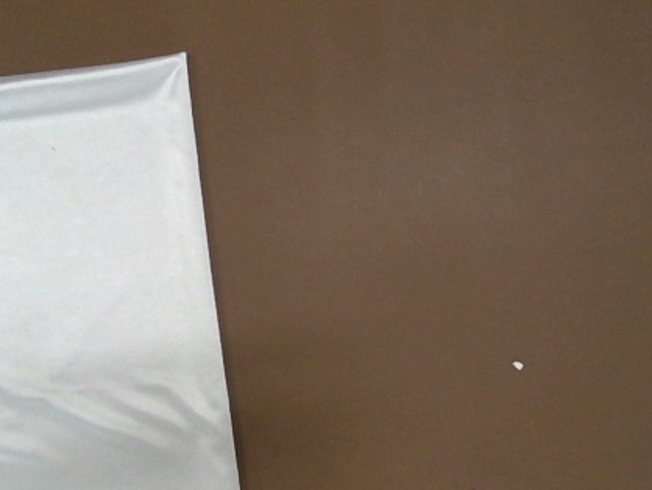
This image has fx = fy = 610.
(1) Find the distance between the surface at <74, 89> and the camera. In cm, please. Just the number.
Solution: 62.0
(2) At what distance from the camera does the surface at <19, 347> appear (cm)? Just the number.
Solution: 62.0
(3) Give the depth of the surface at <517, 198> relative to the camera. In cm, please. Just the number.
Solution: 61.7
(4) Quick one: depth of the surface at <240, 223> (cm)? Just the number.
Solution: 61.9
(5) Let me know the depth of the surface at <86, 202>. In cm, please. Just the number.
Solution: 62.0
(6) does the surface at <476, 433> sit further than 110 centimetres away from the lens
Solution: nope
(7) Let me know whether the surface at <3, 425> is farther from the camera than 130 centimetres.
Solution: nope
